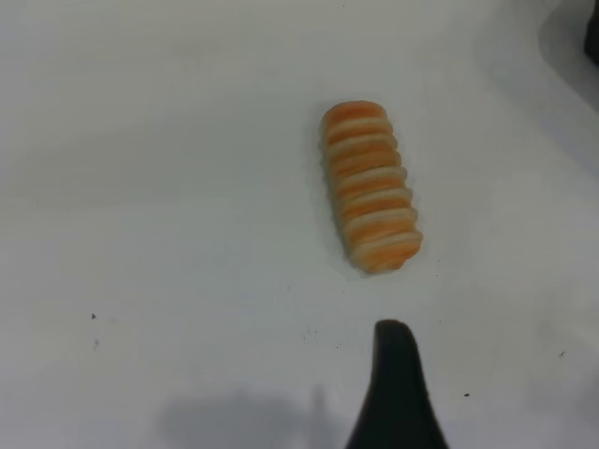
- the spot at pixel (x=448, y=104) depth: 53 cm
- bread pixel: (x=370, y=185)
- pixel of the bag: not visible
